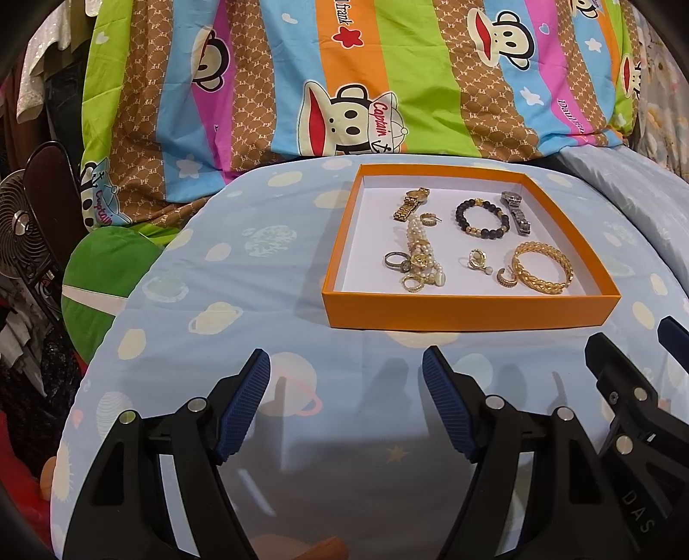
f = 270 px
Input: how far past the spot at pixel 386,368 is the spot at pixel 196,99, depth-wise
a. 7 inches b. 12 inches
Output: b
Input: Which one's nearer, the spot at pixel 338,263 or the spot at pixel 414,412?
a. the spot at pixel 414,412 b. the spot at pixel 338,263
Output: a
Input: What depth would a depth sensor at the camera report for the spot at pixel 476,392? Roughly is fine.
Output: 3 inches
Input: How far does the spot at pixel 338,435 lie from the point of view of this shot?
a. 5 inches b. 10 inches c. 7 inches d. 3 inches
Output: a
Input: From where this photo was taken, how far away is the spot at pixel 367,481?
a. 7 inches b. 4 inches
Output: b
Input: Roughly how far is the spot at pixel 414,412 from the spot at pixel 338,263 in the actual scene?
a. 4 inches b. 7 inches
Output: a
Input: How far apart, point to point, are the spot at pixel 367,481 and the spot at pixel 338,435? Roughly is fine.
Output: 1 inch
